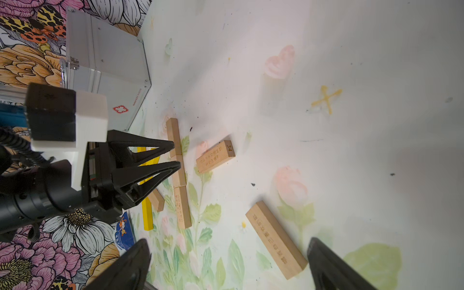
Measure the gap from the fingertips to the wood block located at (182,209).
24.4 centimetres

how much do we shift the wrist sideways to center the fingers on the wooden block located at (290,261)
right 6.4 centimetres

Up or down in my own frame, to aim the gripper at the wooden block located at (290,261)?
down

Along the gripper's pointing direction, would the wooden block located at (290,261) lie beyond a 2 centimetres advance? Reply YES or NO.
YES

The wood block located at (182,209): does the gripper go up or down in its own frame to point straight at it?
down

